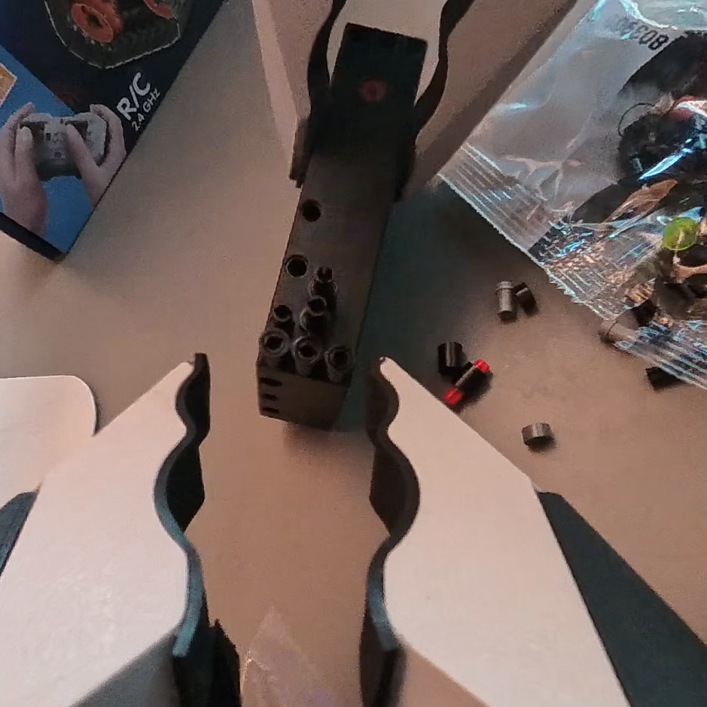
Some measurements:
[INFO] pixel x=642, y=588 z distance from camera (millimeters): 78
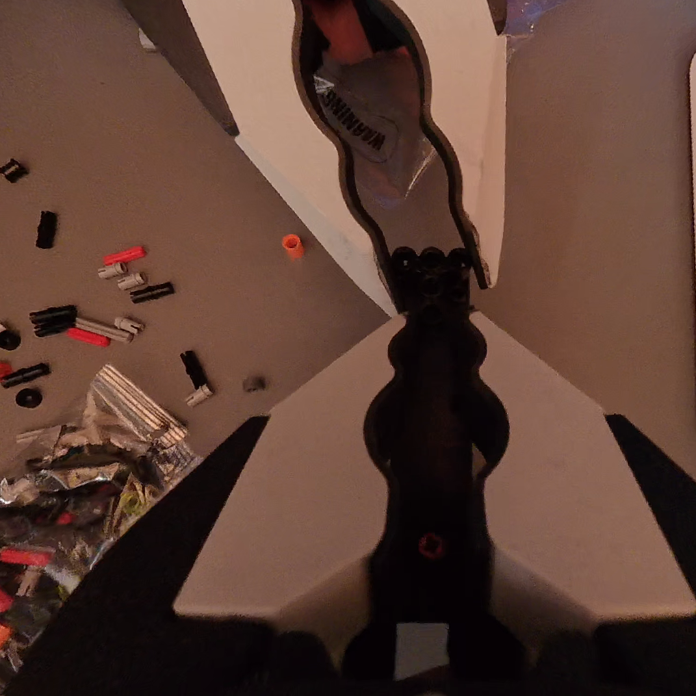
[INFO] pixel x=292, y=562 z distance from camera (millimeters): 70
